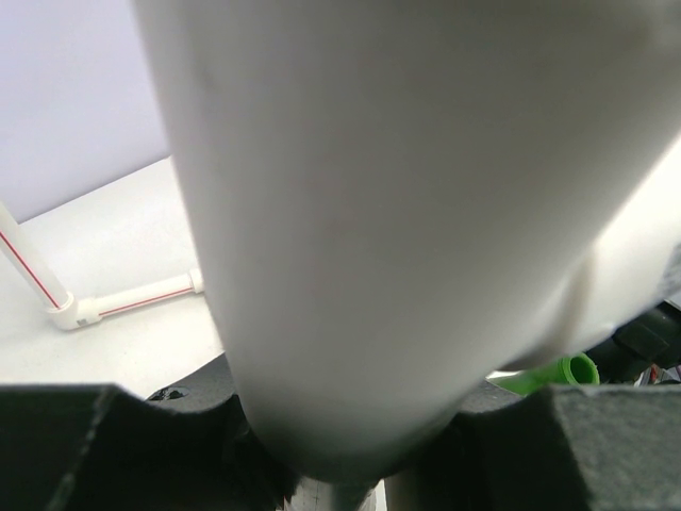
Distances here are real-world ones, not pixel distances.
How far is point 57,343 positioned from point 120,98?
0.37 m

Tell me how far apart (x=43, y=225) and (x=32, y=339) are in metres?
0.20

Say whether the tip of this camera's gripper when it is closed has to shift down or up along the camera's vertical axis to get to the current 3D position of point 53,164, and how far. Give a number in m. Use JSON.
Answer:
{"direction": "up", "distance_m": 0.163}

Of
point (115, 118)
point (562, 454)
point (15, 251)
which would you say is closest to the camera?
point (562, 454)

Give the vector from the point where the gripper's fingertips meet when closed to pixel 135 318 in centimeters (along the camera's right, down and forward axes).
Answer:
(-26.7, 5.6, 38.9)

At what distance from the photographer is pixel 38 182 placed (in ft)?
2.02

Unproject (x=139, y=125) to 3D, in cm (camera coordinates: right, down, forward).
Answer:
(-33.4, -22.5, 68.1)

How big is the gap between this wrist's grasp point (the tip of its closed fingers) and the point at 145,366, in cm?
43.4

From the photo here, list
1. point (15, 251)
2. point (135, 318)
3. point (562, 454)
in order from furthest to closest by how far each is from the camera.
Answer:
point (135, 318), point (15, 251), point (562, 454)

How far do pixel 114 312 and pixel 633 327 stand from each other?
2.051 ft

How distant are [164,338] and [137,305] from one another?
2.63 inches

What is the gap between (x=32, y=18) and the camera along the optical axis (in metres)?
0.50

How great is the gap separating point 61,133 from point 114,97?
93 mm

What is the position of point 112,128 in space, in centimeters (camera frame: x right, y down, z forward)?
(-36.3, -21.1, 65.1)

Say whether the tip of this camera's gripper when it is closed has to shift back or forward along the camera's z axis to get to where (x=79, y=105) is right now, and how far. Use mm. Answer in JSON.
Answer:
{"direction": "forward", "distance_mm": 445}

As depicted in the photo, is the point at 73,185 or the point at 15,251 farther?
the point at 73,185

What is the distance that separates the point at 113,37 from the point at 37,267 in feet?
1.11

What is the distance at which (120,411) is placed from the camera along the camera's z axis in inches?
1.30

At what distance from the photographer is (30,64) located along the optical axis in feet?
1.72

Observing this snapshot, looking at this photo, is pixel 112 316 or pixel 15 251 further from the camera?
pixel 112 316

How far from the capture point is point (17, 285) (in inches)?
21.91

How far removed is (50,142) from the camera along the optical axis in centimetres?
59.6

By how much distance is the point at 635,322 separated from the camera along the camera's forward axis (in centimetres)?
45.2

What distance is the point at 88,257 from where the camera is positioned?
0.59 metres

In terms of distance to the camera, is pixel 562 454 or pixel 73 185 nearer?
pixel 562 454

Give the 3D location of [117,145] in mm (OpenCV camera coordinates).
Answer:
(-366, -190, 672)

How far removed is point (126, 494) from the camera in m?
0.03
